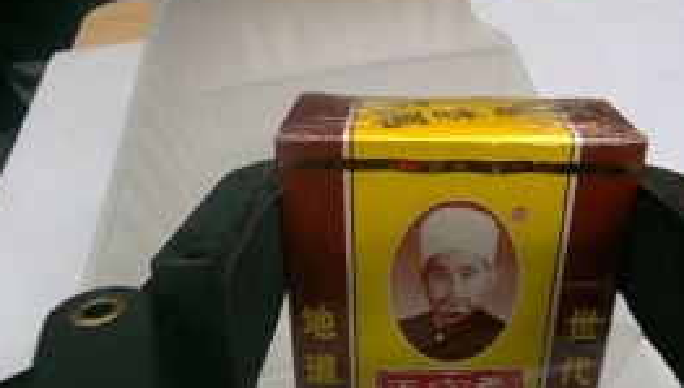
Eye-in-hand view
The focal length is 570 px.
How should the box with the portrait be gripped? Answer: Gently by the sides, without crushing.
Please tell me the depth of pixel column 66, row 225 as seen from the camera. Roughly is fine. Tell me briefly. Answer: Roughly 280 mm from the viewpoint.
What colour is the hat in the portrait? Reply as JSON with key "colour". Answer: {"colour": "white"}
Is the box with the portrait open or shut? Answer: The box with the portrait is shut.
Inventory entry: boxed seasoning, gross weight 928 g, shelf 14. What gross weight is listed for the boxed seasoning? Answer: The listed gross weight is 928 g.
